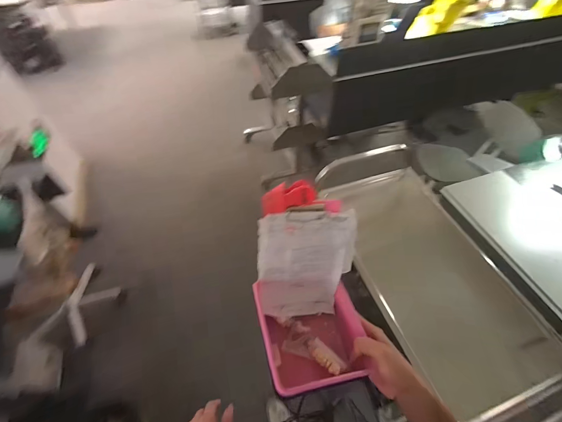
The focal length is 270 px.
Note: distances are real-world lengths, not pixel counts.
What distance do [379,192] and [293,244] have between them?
1.040m

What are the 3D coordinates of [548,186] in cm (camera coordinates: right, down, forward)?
(113.1, -10.2, 112.4)

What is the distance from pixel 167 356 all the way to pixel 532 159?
2043 millimetres

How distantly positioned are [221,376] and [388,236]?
1130mm

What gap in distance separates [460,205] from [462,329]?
499 mm

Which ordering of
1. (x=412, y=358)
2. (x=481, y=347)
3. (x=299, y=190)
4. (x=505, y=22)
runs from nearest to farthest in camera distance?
(x=299, y=190), (x=412, y=358), (x=481, y=347), (x=505, y=22)

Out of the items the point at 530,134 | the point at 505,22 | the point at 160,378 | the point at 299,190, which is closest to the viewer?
the point at 299,190

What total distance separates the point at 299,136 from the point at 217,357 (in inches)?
61.85

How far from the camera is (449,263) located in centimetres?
112.5

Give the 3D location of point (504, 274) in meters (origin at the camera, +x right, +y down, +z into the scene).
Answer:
(0.806, 0.230, 0.961)

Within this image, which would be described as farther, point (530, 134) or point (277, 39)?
point (277, 39)

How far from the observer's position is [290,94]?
1.722 meters

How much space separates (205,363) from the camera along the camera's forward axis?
1388 mm

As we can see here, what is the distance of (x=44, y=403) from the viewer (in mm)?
1230

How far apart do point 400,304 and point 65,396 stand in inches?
73.95

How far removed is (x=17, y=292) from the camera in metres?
1.072

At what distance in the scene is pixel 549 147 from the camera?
120.1 centimetres

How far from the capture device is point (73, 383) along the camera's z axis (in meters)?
1.484

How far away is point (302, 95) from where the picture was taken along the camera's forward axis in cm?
177.7

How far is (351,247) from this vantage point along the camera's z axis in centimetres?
48.0

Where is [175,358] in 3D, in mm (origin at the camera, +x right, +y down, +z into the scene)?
(-531, 740, 1344)

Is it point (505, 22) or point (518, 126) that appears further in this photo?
point (505, 22)

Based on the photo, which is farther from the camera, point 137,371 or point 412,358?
point 137,371
